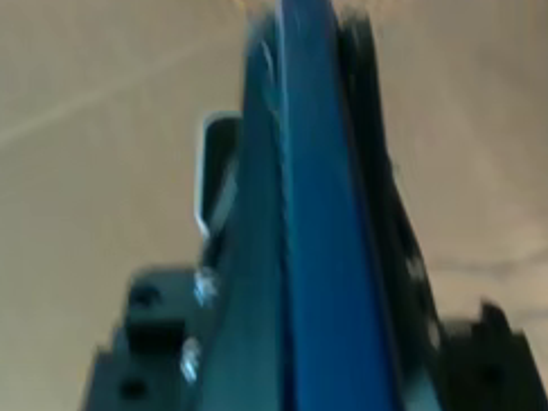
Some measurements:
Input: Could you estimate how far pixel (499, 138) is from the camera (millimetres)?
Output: 458
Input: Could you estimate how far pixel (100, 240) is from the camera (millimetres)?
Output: 796
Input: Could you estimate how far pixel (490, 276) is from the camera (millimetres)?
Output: 568
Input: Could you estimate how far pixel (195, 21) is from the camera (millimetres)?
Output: 837
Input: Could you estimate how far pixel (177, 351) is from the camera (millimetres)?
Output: 171
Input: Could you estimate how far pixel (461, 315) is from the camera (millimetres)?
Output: 672
